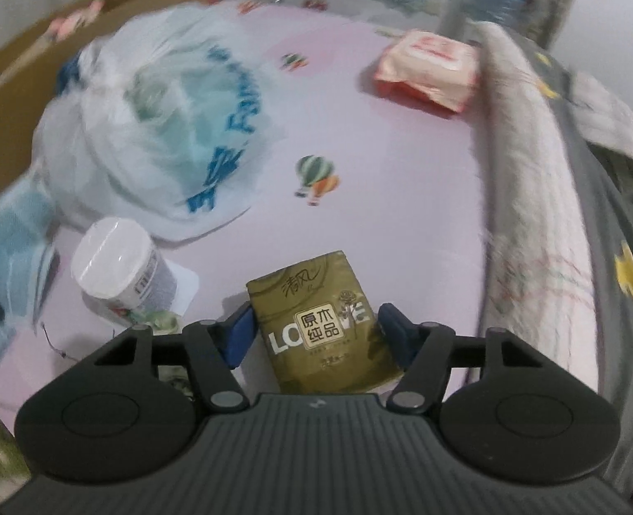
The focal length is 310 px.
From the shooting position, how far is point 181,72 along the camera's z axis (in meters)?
0.168

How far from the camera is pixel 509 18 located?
37.05 inches

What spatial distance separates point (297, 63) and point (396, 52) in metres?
0.129

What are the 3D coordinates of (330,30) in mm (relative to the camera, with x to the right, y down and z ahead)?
(23, -393, 428)

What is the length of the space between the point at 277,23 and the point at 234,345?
0.562 meters

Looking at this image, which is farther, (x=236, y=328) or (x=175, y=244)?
(x=175, y=244)

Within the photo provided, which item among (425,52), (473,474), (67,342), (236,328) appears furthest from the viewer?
(425,52)

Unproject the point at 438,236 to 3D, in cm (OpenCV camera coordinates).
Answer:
(9.1, -1.6, 21.8)

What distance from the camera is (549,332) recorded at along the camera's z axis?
0.152 meters

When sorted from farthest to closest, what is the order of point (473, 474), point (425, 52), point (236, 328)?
point (425, 52) → point (236, 328) → point (473, 474)

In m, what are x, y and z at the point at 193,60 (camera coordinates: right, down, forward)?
(-0.090, -0.142, 0.177)

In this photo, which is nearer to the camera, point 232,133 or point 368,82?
point 232,133

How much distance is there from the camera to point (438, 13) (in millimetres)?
1163

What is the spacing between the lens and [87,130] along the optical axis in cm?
15.1

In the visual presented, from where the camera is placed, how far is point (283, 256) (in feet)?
0.673

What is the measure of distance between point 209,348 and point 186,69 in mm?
190

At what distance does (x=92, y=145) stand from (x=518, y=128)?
35.4 cm

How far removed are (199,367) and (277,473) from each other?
0.122ft

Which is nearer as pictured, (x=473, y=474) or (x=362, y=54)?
(x=473, y=474)

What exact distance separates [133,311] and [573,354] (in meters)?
0.269

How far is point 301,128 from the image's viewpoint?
0.895 feet

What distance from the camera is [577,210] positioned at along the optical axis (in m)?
0.194

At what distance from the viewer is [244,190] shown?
0.704ft
